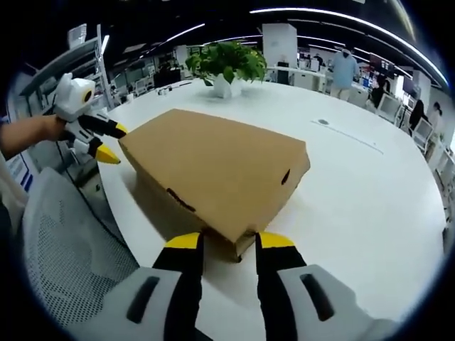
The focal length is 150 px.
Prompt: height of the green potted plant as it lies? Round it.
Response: It's 25 centimeters tall.

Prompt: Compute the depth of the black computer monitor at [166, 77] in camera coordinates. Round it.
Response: That's 233 centimeters.

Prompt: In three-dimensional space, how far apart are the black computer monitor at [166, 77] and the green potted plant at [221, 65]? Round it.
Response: Around 252 centimeters.

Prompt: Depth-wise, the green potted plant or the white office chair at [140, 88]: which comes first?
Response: The green potted plant, I think.

